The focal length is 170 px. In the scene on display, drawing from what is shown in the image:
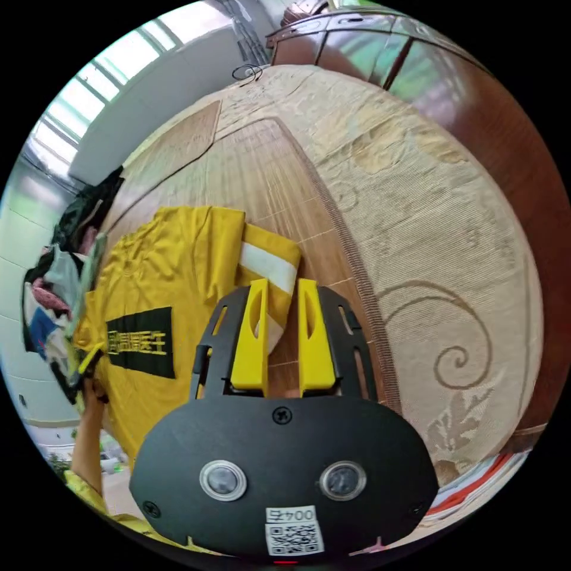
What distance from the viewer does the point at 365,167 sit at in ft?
0.670

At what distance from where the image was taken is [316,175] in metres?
0.251

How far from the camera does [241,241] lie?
0.252m

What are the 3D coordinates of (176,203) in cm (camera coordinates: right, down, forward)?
(-28.4, -22.0, 34.1)

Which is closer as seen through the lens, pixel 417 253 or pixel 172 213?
pixel 417 253

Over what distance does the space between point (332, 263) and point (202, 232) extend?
0.236 meters

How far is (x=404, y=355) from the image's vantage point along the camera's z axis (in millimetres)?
165

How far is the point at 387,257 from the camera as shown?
19.0 cm

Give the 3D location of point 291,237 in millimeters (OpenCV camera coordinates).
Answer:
(7, -77, 241)

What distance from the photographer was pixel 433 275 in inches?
6.01

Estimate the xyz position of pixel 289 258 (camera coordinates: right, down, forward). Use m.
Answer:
(0.004, -0.042, 0.224)

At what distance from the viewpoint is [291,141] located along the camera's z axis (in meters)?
0.288

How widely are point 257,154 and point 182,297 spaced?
34.6 centimetres

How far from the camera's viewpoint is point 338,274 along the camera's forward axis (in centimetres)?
21.3

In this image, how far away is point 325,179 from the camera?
0.802ft

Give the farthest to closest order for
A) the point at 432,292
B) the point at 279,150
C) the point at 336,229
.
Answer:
the point at 279,150 > the point at 336,229 > the point at 432,292

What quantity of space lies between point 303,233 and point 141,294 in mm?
376

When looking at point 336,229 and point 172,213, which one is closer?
point 336,229

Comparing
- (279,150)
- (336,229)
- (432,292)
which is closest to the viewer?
(432,292)

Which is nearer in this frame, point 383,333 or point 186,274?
point 383,333

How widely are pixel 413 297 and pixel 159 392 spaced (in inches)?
18.36

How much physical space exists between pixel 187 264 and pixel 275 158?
27.8cm

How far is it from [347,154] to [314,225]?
15.1 centimetres
